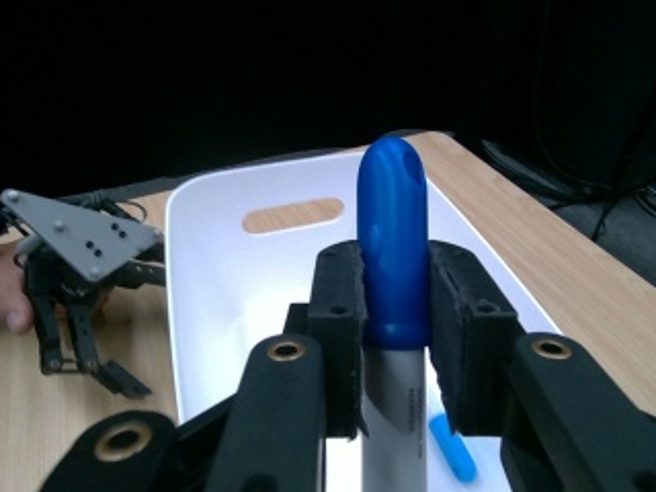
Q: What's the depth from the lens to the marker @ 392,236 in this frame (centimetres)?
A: The camera is 9.7cm from the marker @ 392,236.
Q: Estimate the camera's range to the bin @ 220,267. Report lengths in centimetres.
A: Depth: 36.6cm.
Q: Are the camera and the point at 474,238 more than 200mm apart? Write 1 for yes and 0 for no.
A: 1
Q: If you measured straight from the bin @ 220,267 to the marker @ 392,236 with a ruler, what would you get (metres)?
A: That's roughly 0.288m.
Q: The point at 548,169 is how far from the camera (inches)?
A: It's roughly 65.8in from the lens.
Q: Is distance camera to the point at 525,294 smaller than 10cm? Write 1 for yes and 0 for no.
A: 0
